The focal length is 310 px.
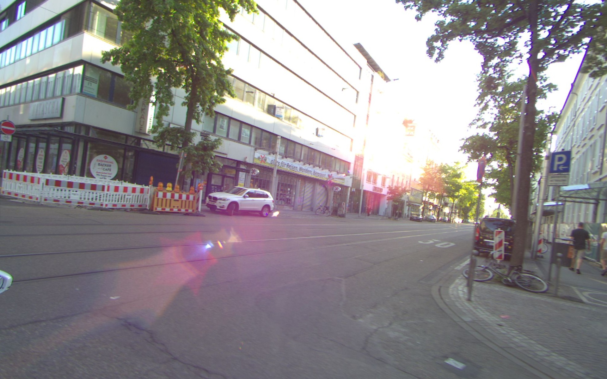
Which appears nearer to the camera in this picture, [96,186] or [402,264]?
[402,264]

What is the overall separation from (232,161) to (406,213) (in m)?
48.6

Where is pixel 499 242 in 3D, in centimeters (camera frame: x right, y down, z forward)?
(707, 155, 1136)

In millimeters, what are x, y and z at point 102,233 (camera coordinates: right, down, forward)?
(-5114, 857, 7895)

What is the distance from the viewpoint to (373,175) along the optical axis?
160ft

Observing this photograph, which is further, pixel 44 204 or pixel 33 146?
pixel 33 146

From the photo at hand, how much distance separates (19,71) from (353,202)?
126 ft

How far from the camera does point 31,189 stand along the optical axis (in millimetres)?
12323

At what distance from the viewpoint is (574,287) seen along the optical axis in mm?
8330

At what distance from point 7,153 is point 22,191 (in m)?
16.7

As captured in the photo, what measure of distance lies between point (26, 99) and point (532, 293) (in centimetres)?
2877

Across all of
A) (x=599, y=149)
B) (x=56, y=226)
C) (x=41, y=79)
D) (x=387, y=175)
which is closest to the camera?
(x=56, y=226)

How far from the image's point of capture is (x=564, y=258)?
25.2 feet

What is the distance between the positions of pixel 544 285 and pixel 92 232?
11.7 m

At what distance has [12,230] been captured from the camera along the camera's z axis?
22.4 ft

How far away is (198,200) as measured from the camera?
52.9ft

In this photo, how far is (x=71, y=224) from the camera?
8498 mm

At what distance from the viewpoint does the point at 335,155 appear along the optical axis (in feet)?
125

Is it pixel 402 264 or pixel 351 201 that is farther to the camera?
pixel 351 201

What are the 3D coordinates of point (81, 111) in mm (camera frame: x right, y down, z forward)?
(-11363, -4236, 15863)

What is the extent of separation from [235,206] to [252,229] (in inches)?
249

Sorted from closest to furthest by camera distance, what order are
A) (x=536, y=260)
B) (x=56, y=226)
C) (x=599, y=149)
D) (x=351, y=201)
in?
(x=56, y=226)
(x=536, y=260)
(x=599, y=149)
(x=351, y=201)

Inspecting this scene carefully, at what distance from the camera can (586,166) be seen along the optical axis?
23.7 m
